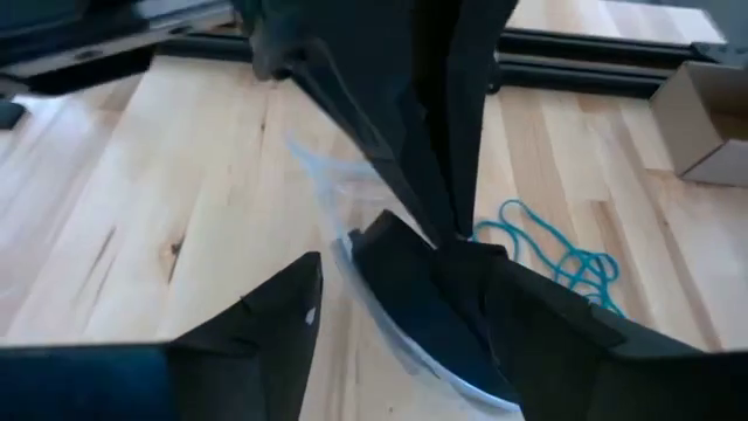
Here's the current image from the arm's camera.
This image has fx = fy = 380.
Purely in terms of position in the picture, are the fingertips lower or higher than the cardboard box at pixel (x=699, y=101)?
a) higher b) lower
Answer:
b
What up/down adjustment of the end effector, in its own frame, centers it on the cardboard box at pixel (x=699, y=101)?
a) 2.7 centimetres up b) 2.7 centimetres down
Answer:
a
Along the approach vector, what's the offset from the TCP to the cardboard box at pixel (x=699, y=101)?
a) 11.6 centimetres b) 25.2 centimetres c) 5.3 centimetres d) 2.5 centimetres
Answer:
b
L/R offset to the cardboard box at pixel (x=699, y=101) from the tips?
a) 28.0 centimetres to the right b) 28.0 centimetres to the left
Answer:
a
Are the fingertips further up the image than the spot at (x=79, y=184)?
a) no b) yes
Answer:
a
